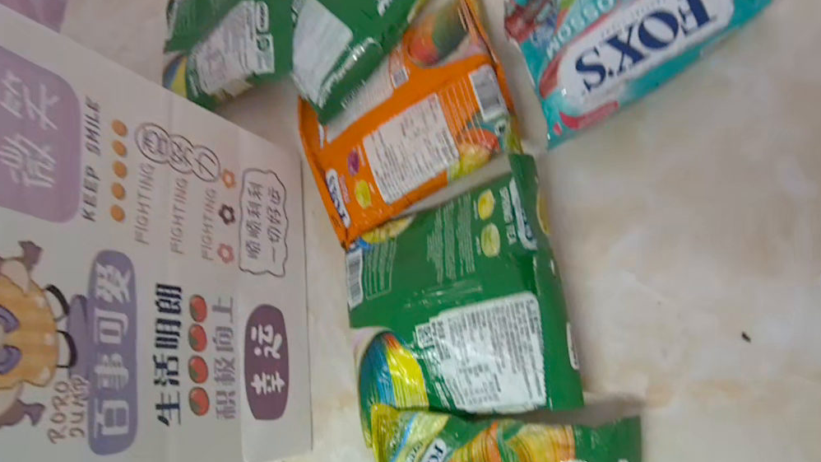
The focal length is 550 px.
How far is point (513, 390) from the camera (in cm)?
30.5
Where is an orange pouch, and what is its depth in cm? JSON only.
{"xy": [427, 121], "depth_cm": 35.3}
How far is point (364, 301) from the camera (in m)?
0.351
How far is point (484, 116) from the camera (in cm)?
33.8
